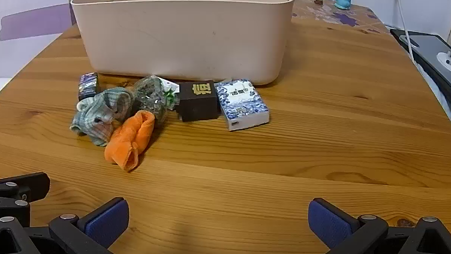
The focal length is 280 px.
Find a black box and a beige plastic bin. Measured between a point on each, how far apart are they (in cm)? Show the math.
Black box: at (197, 101), depth ≈ 29.9 cm
Beige plastic bin: at (183, 37), depth ≈ 30.8 cm
Offset in the image plane ≈ 7.8 cm
Depth offset = 30.8 - 29.9 = 0.9 cm
Total distance = sqrt(offset in the image plane^2 + depth offset^2) = sqrt(7.8^2 + 0.9^2) = 7.9 cm
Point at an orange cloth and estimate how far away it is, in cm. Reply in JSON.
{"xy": [130, 140], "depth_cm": 26.5}
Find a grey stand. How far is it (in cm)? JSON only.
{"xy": [450, 63], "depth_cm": 53.5}
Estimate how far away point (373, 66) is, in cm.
42.1
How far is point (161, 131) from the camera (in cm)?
30.5
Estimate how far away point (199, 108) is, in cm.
30.6
